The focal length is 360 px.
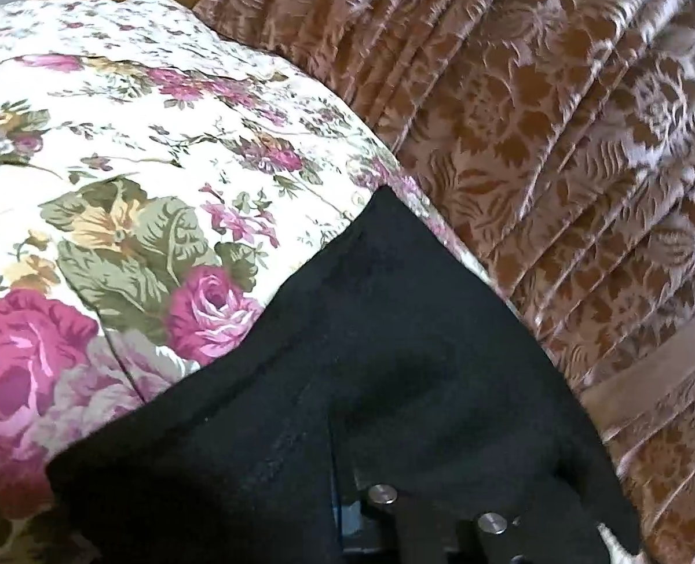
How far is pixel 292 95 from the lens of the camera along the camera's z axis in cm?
45.6

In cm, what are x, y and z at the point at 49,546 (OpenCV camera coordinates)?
(-6.9, 6.0, 4.3)

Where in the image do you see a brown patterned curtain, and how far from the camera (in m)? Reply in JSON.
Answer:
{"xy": [571, 99], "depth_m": 0.380}

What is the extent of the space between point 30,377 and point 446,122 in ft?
1.900

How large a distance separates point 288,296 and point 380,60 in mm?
473

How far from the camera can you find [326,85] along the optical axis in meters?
0.528

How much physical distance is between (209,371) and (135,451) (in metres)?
0.042

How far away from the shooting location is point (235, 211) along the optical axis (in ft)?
0.659

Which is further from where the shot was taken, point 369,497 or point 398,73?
point 398,73

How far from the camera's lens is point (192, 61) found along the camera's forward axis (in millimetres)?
328

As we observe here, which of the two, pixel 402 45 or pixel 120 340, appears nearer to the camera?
pixel 120 340

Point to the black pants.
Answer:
(369, 365)

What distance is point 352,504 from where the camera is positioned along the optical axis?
0.239 ft

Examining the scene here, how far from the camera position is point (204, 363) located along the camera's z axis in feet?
0.391

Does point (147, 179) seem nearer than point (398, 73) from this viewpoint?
Yes

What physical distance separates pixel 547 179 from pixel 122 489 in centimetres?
58.6

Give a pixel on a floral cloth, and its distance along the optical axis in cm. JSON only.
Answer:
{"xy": [51, 170], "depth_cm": 11.0}

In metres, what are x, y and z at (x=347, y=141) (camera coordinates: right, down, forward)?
(0.003, -0.184, 0.440)

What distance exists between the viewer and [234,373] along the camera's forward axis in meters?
0.123

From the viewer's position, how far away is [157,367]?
0.103 meters
